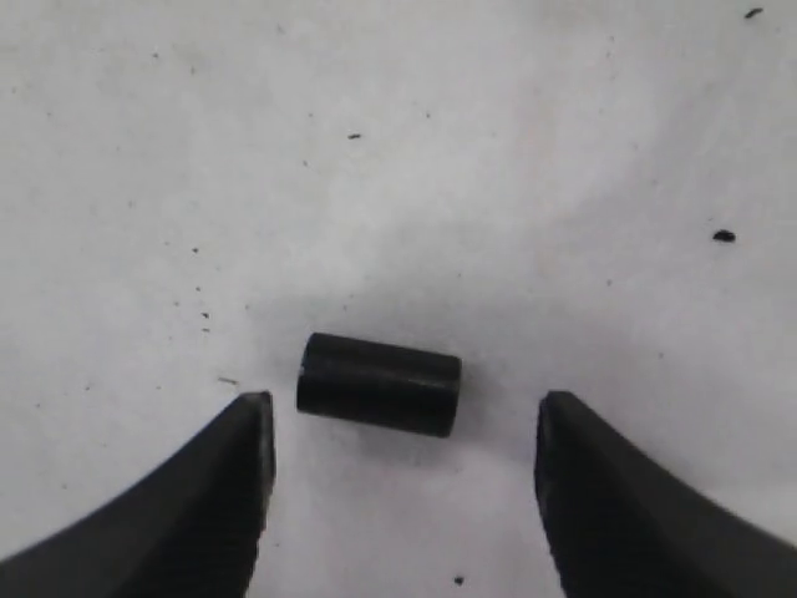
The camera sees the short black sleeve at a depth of 5.2 in.
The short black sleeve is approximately 0.7 in in width.
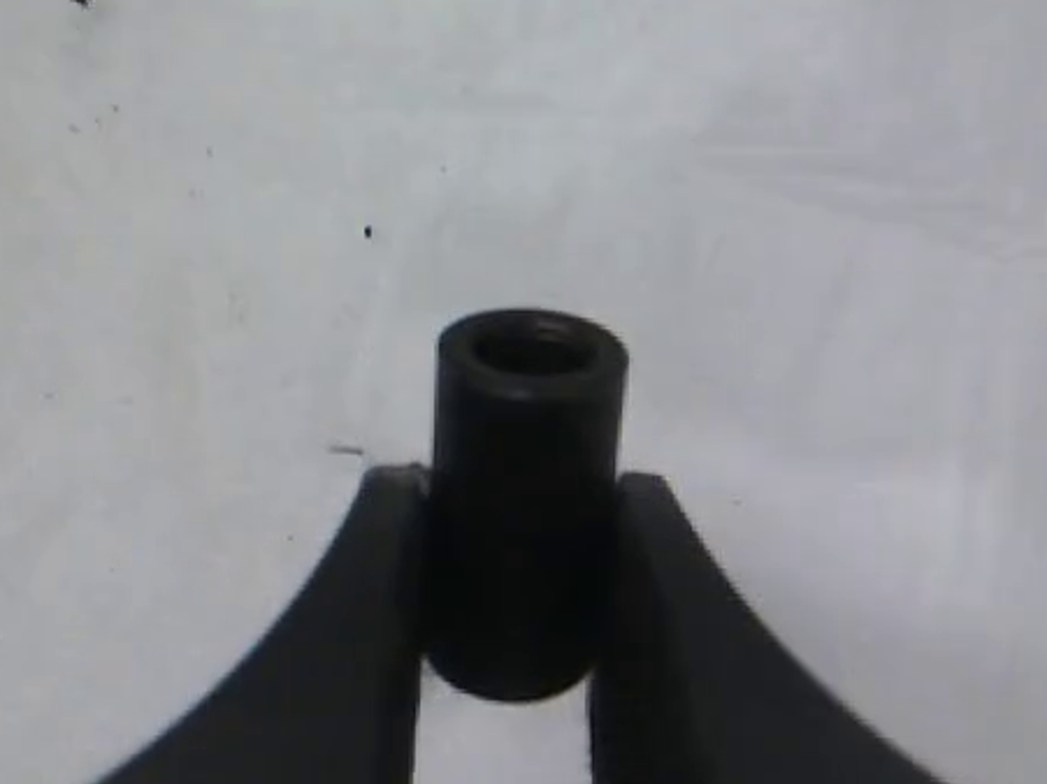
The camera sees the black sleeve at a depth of 4.0 in.
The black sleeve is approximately 0.7 in in width.
